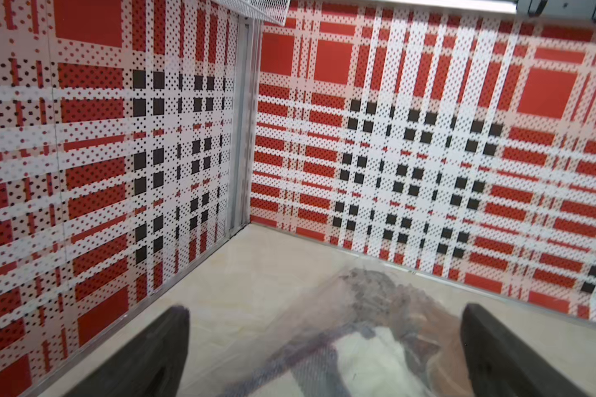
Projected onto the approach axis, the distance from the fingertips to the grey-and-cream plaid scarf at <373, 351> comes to 3.9 in.
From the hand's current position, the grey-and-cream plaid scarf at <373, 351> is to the right.
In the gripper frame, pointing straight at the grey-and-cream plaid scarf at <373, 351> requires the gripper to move down.
